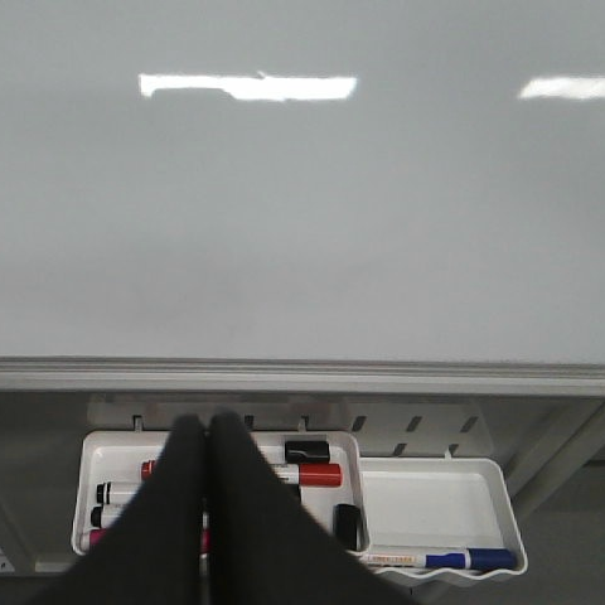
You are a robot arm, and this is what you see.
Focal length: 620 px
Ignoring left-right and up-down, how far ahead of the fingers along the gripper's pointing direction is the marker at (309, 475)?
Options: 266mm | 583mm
266mm
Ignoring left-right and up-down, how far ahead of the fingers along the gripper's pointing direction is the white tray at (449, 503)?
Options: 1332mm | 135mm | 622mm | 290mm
290mm
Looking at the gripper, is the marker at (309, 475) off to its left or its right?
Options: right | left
right
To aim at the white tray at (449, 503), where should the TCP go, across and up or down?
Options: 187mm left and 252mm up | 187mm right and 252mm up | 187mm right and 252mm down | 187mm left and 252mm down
187mm right and 252mm down
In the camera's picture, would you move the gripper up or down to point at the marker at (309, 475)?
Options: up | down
down
